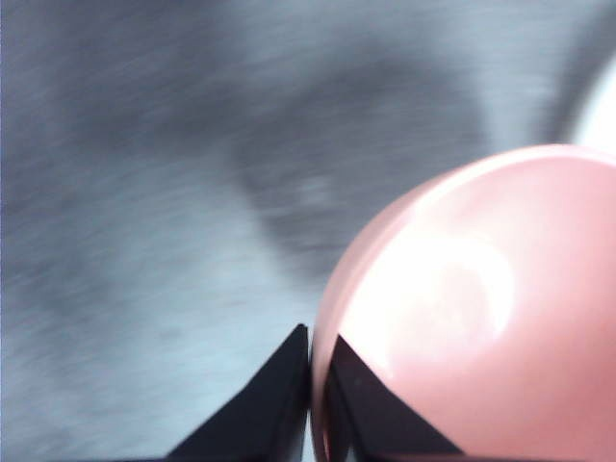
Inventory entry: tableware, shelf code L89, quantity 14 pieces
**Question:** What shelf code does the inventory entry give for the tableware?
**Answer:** L89

**Question:** Can you tell how far the spot at pixel x=41, y=166 is from the camera, in inches?
**Answer:** 6.8

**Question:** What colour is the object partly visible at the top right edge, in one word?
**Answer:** White

**Question:** The spot at pixel x=454, y=49 is how far from the camera, in inches?
**Answer:** 8.3

**Question:** Which is at a greater distance from the camera, the spot at pixel x=598, y=159 or the bowl near x=472, y=308?
**Answer:** bowl near x=472, y=308

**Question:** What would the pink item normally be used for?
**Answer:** Holding food or drink

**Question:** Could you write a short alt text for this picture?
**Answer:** A close-up of a pink, rounded dish beside part of a white object, over a blurry grey patterned surface.

**Question:** The spot at pixel x=229, y=54 vs the spot at pixel x=447, y=289: is the first one nearer the camera? Reply YES or NO.
**Answer:** NO

